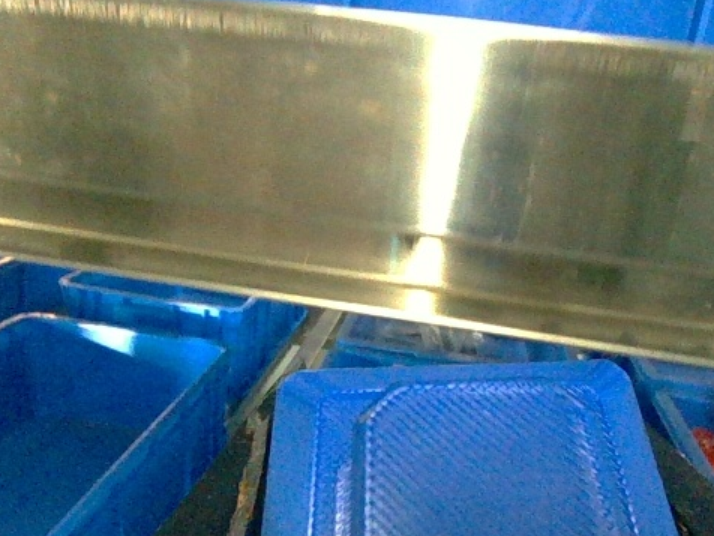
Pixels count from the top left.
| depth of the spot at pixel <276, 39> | 17.7 cm |
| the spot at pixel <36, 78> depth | 19.6 cm |
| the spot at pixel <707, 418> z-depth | 83.9 cm |
